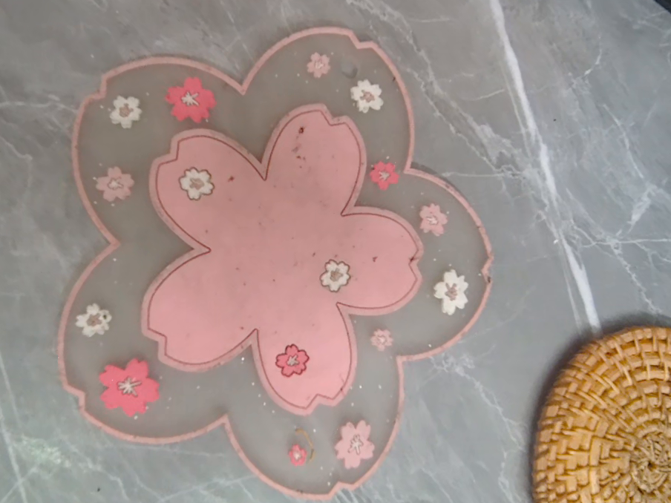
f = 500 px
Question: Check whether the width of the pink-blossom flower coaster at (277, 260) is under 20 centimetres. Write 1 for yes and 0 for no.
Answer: 1

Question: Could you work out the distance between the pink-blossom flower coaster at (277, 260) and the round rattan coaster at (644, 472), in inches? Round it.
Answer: 7 inches

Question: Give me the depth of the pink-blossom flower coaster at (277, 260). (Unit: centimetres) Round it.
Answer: 18 centimetres

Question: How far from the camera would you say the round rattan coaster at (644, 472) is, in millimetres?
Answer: 199 millimetres

